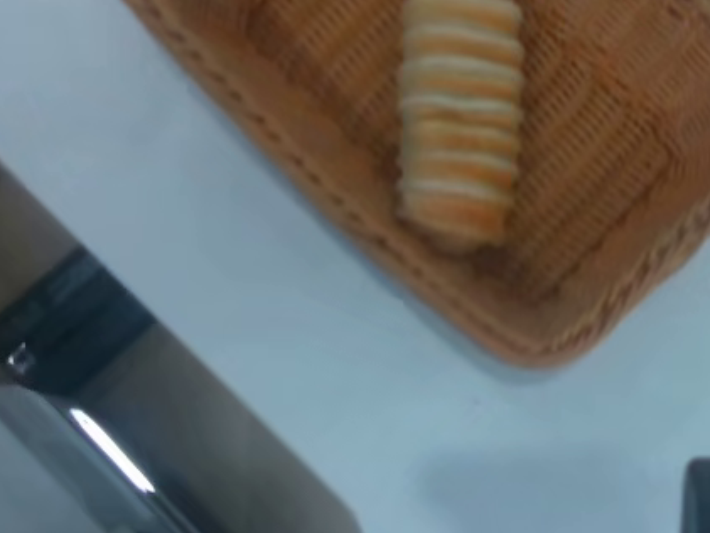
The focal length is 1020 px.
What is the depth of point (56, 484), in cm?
84.2
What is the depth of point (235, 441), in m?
1.377
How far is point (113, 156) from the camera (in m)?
0.550
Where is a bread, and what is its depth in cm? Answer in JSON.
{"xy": [461, 76], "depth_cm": 50.5}
